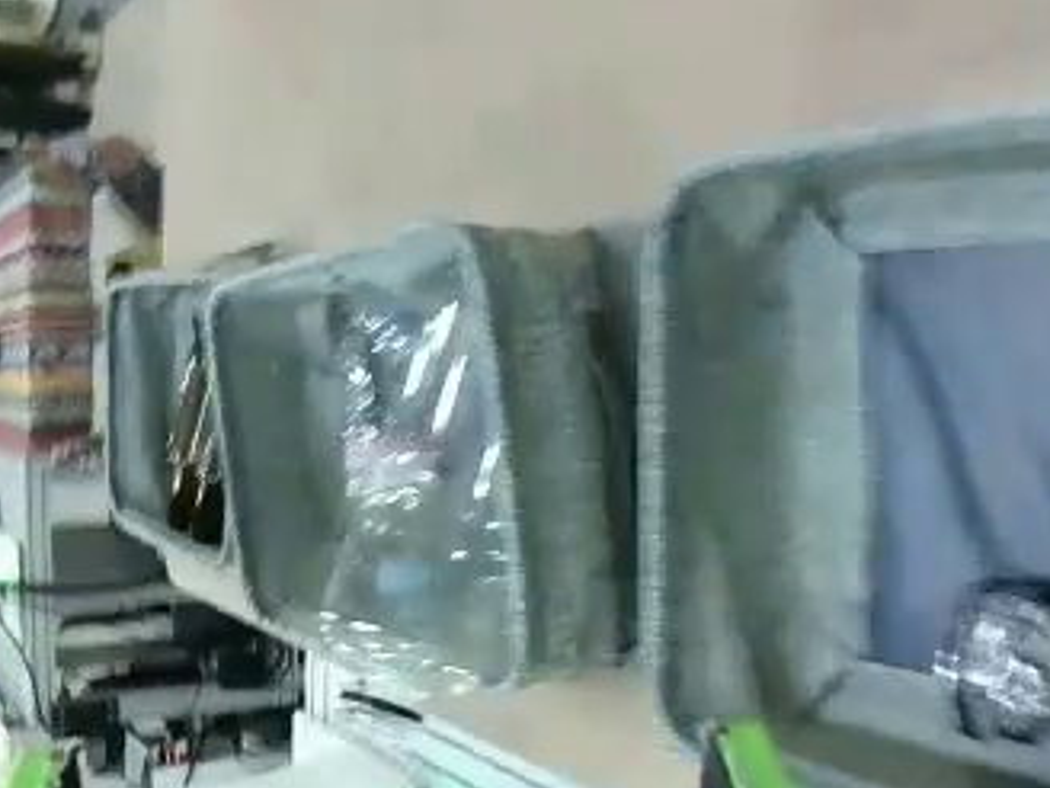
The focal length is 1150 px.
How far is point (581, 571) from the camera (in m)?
0.506
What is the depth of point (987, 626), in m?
0.337
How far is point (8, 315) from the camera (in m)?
2.301
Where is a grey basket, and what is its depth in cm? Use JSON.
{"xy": [523, 293], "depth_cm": 49.7}
